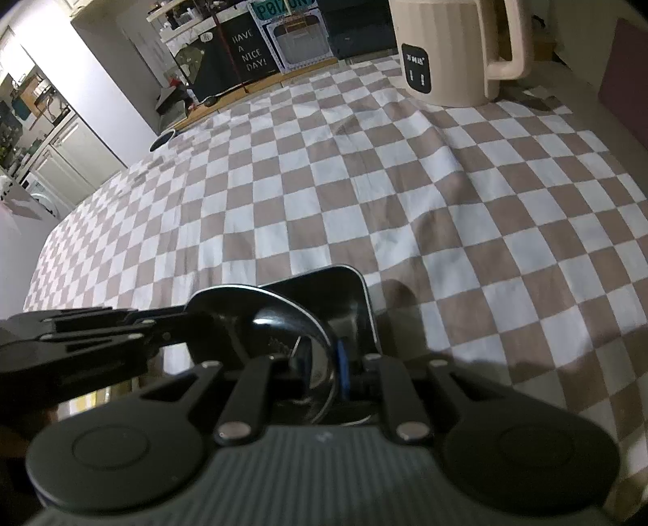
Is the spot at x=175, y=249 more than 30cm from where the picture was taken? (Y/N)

Y

